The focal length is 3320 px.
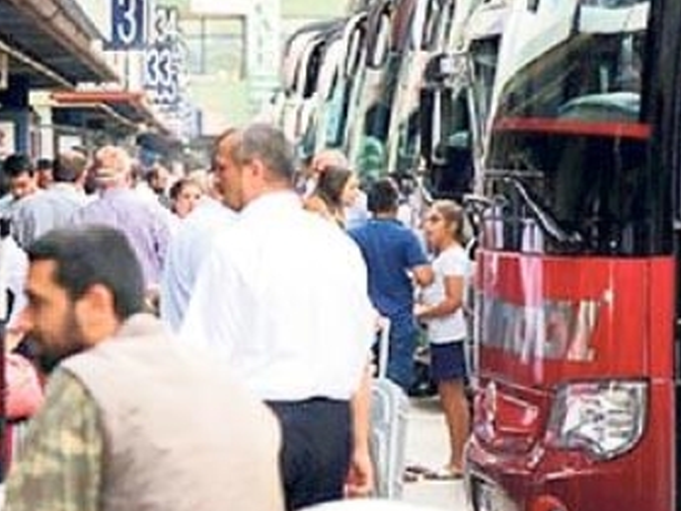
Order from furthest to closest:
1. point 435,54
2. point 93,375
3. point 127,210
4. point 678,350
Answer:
point 435,54
point 127,210
point 678,350
point 93,375

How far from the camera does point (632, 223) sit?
11.3 metres

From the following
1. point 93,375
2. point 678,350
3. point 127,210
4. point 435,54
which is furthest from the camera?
point 435,54

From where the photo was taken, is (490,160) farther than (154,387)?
Yes

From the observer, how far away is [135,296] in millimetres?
6158

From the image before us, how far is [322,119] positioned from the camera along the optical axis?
128 feet

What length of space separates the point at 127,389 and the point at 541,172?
6071 mm

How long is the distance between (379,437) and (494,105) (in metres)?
1.96

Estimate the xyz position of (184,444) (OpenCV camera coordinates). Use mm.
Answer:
(-276, 335, 5874)

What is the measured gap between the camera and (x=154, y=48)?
4866cm

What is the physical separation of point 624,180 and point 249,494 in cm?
557

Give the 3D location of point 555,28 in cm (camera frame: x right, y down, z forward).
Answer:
(78, -82, 1203)

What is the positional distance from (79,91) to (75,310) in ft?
122

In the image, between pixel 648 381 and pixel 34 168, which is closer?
pixel 648 381

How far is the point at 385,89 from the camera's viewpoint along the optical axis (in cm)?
3118

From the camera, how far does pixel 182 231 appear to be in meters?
12.6

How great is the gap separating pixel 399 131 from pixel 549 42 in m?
16.3

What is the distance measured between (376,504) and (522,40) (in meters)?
7.09

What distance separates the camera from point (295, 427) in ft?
32.7

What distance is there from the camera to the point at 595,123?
38.0 feet

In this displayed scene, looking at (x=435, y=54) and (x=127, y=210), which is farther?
(x=435, y=54)

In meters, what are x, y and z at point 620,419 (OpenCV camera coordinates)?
(0.95, 0.56, 11.36)

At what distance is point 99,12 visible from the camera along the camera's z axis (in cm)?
3236
